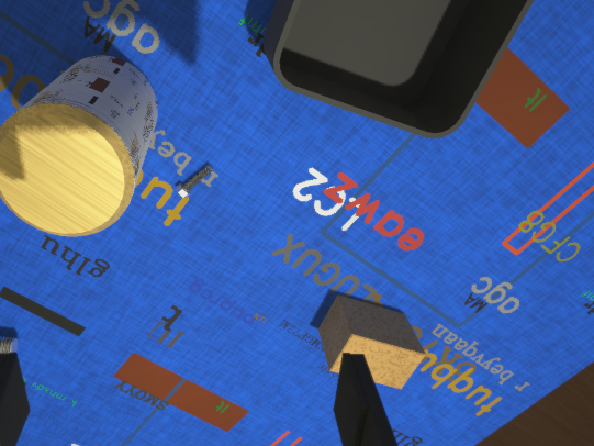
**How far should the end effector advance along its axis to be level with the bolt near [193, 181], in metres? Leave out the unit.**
0.226

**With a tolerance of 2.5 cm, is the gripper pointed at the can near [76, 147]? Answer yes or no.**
no

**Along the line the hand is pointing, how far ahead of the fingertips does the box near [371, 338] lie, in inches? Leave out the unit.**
7.4

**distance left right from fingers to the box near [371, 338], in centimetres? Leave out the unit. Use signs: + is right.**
12.4

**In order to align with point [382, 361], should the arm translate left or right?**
right

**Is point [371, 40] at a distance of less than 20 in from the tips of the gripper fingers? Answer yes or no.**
yes

